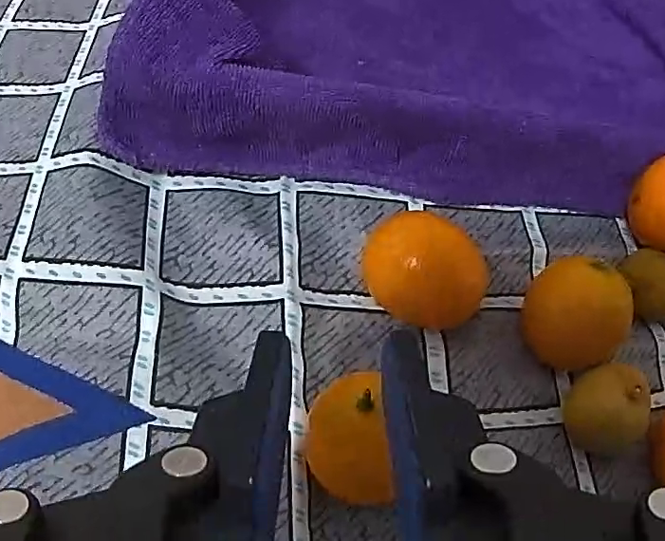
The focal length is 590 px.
The stem at x=366, y=401 is how far from the camera?
12.9 centimeters.
I'd like to know the distance between the spot at pixel x=498, y=496 and the spot at pixel x=577, y=261.
10.6 centimeters.
Say how far the spot at pixel x=578, y=205 is from the stem at x=366, y=401.
11.9 centimeters.
Out of the spot at pixel x=577, y=261 and the spot at pixel x=624, y=123, which one is the farther away?
The spot at pixel x=624, y=123.
Estimate how far from the lens the spot at pixel x=498, y=496 is.
7.3 centimeters.
Quick one: depth of the spot at pixel x=383, y=91?
16.6 centimeters.
I'm wondering how far the spot at pixel x=600, y=187 is from the spot at pixel x=624, y=123.
6.2 centimeters.
Work out how far the spot at pixel x=230, y=252 is from the camera's viewpoint.
17.1 centimeters.
